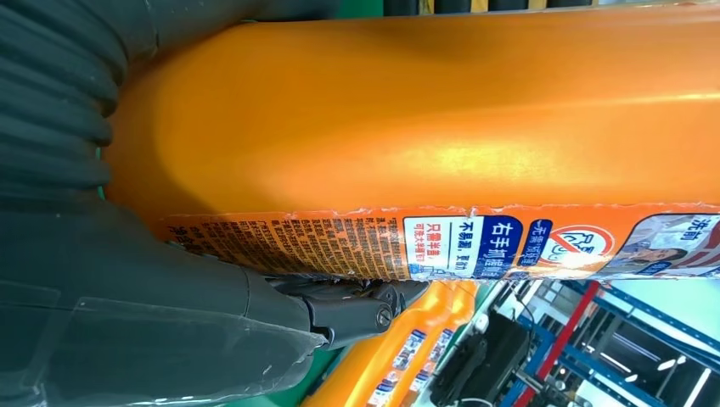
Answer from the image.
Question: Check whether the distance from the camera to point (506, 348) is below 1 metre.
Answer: yep

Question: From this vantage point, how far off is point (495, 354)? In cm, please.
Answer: approx. 80.7 centimetres

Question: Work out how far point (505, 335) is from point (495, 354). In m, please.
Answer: approx. 0.051 metres

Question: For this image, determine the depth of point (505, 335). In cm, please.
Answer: approx. 82.8 centimetres

